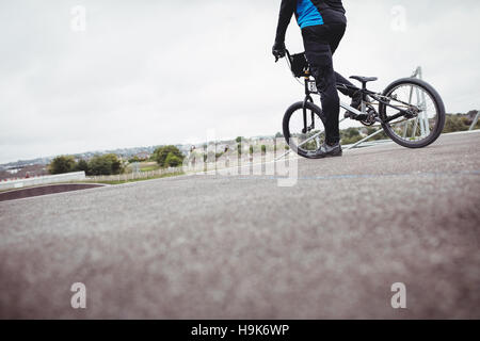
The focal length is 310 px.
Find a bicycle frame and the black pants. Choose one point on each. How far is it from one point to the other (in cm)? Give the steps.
Bicycle frame: pixel (342, 104), depth ≈ 287.5 cm
Black pants: pixel (325, 71), depth ≈ 254.8 cm
Difference across the image ≈ 32.0 cm
Depth difference = 287.5 - 254.8 = 32.7 cm
Distance = √(difference across the image² + depth difference²) = √(32.0² + 32.7²) = 45.8 cm
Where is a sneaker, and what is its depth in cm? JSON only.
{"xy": [326, 151], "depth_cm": 273.3}
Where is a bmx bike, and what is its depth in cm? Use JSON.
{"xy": [385, 108], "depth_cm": 277.1}
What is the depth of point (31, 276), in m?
0.891
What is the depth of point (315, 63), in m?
2.556
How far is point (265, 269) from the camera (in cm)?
86.8
